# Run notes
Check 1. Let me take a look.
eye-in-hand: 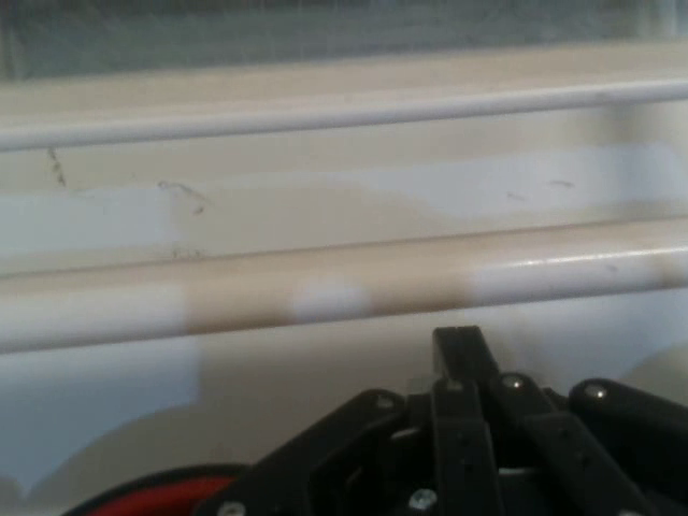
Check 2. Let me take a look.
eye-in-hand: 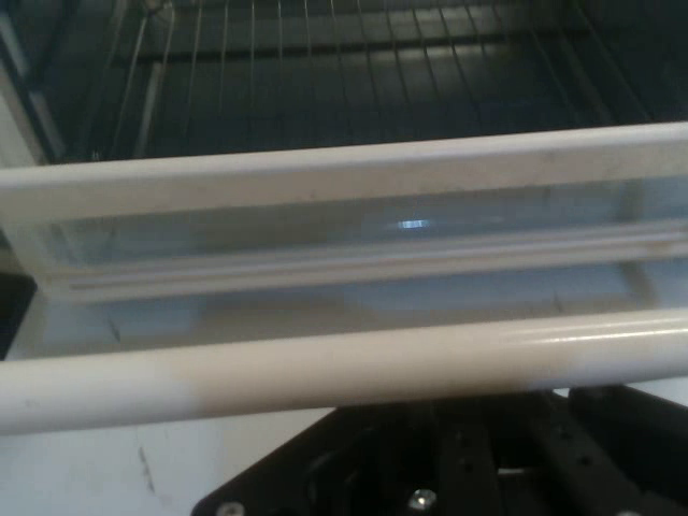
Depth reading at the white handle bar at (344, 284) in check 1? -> 6.1 in.
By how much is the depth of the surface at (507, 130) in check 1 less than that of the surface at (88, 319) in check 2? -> 3.1 in.
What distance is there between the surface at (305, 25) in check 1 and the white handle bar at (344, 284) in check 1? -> 10.2 in.
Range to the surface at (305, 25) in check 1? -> 14.7 in.
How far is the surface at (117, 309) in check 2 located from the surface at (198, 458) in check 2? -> 4.7 in.
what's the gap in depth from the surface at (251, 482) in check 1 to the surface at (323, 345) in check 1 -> 6.7 in.
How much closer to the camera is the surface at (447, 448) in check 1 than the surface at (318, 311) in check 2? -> 12.2 in.
